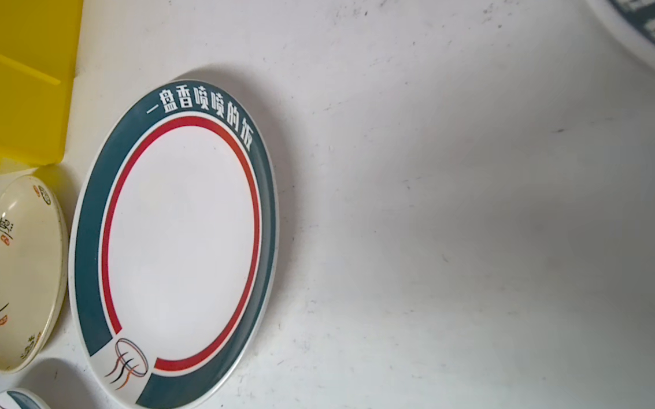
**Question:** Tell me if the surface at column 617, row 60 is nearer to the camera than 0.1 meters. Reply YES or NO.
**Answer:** NO

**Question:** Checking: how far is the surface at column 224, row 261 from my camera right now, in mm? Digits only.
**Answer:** 216

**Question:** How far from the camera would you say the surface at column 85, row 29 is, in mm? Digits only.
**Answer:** 336

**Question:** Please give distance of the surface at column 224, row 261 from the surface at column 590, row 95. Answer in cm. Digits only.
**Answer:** 17.9

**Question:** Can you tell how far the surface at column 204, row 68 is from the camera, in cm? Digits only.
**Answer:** 25.2

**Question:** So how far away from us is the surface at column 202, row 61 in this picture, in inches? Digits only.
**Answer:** 10.0

